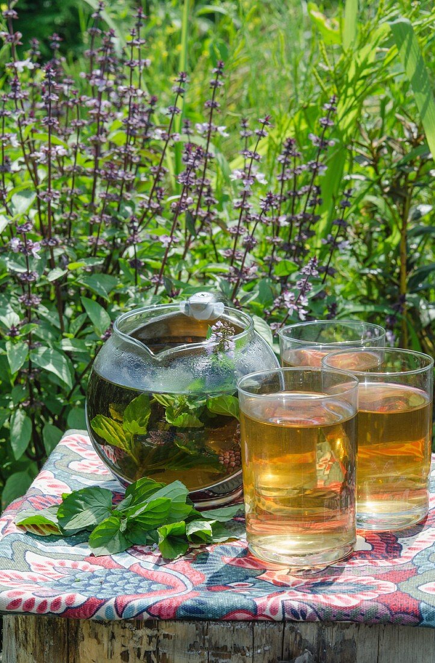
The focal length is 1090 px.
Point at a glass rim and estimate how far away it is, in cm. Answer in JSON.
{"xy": [175, 310], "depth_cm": 74.9}
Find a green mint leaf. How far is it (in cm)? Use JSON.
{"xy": [176, 502], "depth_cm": 67.0}
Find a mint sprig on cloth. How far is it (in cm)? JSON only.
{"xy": [132, 519], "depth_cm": 67.5}
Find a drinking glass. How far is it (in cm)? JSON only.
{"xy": [299, 463], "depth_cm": 62.0}
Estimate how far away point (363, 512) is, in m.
0.684
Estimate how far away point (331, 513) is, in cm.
62.9
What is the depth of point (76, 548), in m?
0.671
